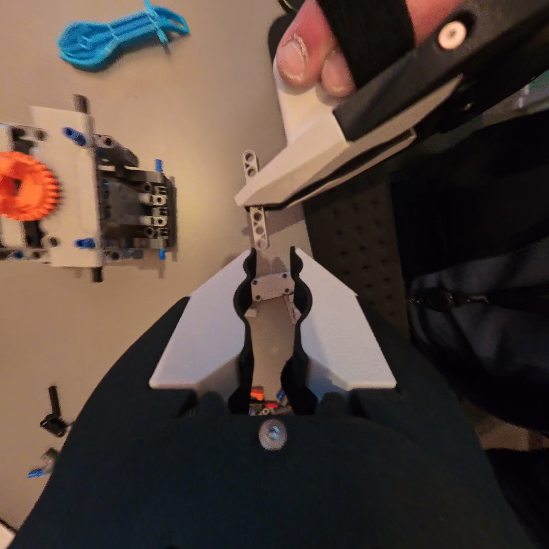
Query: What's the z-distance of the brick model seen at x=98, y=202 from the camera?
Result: The brick model seen at x=98, y=202 sits about 0.116m away.
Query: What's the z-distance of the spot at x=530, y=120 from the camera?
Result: The spot at x=530, y=120 sits about 0.255m away.
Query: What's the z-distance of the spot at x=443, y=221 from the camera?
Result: The spot at x=443, y=221 sits about 0.266m away.
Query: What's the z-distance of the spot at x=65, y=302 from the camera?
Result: The spot at x=65, y=302 sits about 0.202m away.
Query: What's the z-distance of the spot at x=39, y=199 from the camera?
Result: The spot at x=39, y=199 sits about 0.102m away.
